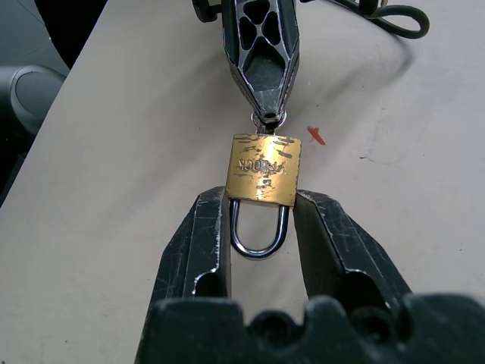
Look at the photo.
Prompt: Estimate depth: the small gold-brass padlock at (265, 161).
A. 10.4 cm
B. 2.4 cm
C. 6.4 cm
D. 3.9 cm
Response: A.

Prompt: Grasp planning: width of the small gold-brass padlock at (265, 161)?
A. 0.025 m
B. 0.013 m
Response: A.

